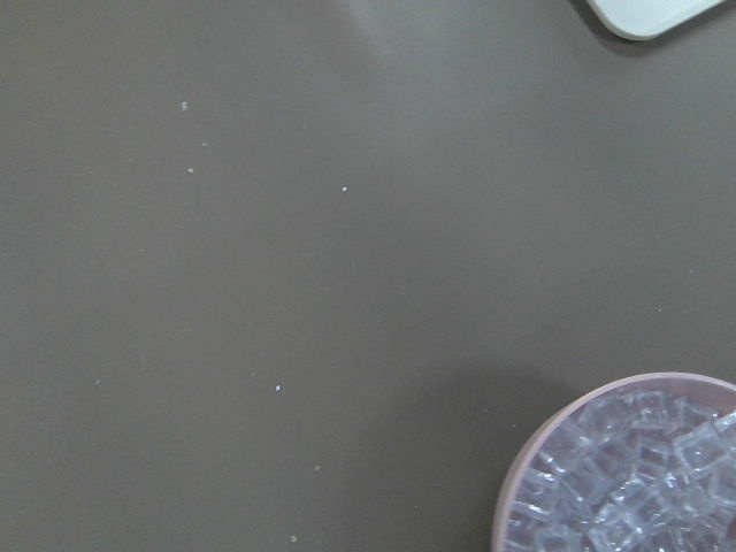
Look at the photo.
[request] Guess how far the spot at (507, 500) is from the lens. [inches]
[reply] roughly 11 in
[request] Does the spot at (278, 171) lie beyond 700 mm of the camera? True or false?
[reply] false
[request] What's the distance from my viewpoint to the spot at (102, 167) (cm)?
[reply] roughly 40 cm
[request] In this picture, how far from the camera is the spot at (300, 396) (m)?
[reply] roughly 0.37 m
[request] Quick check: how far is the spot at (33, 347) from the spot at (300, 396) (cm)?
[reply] roughly 19 cm
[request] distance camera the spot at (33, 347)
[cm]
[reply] roughly 37 cm
